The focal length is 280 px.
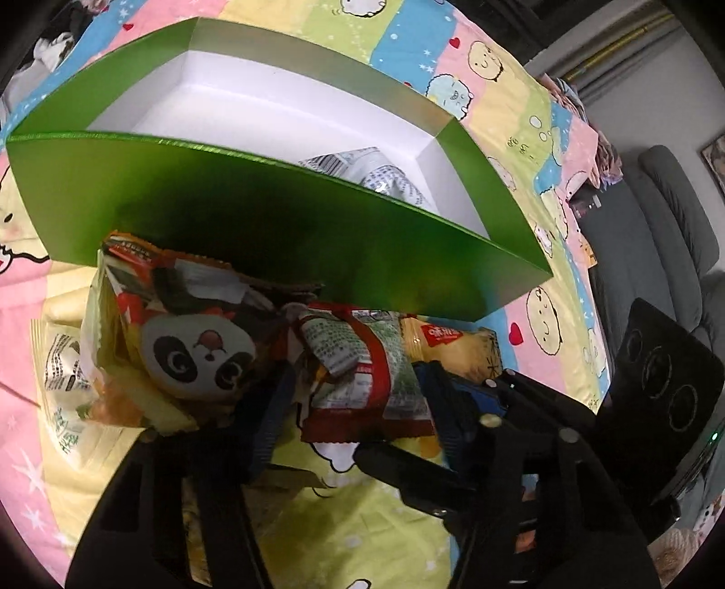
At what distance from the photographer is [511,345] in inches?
9.54

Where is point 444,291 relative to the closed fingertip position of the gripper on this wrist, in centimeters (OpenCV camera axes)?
(4.2, -3.7, 1.0)

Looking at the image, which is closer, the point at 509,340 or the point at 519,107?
the point at 509,340

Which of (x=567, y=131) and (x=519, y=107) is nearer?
(x=519, y=107)

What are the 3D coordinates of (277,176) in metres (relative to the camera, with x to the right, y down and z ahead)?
(-0.022, -0.031, 0.065)

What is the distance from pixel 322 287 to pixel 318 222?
41 mm

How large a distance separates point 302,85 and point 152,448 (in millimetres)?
267

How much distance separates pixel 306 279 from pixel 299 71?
0.20 metres

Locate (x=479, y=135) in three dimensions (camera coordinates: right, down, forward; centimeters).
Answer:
(23.3, -32.3, 45.7)

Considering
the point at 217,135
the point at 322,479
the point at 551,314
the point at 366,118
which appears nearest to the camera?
the point at 322,479

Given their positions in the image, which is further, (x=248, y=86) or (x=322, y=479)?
(x=248, y=86)

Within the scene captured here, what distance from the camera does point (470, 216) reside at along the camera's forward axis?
208mm

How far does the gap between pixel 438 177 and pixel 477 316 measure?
146 mm

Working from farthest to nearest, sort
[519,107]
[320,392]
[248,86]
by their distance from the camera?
[519,107] → [248,86] → [320,392]

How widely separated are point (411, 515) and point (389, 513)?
16mm

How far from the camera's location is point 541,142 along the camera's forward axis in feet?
1.58

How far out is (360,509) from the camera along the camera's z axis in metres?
0.12

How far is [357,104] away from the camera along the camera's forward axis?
21.5 centimetres

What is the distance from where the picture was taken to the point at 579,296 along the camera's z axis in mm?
460

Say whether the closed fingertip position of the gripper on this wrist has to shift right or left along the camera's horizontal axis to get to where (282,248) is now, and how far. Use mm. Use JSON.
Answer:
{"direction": "left", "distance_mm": 28}

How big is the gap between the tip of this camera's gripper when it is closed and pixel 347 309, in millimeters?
31

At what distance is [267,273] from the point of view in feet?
0.34

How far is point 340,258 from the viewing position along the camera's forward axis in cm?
10.2

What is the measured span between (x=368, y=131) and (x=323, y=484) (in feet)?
0.95

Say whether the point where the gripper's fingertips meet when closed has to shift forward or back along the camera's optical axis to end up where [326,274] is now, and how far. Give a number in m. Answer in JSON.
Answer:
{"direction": "back", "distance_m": 0.019}

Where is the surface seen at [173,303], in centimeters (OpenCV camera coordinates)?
(-5.6, 0.2, 6.9)

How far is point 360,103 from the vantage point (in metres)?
0.21
